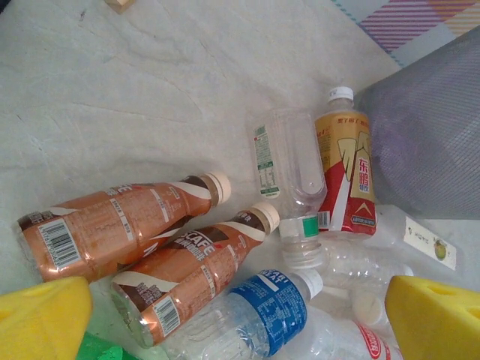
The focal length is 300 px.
[request] Robot, is the bin at (428, 142) under 500 millimetres from your finger tips?
[reply] Yes
[request] Looking at the image, how far left or right of the fingertips is the red-and-gold bottle at (345, 173)? Give it in mm. Roughly is fine. Spell it out.
[reply] Right: one hundred seventeen millimetres
[request] Please report the distance between the lens and the red-and-gold bottle at (345, 173). Give it in mm. Roughly is fine. Spell it out.
[reply] Three hundred thirteen millimetres
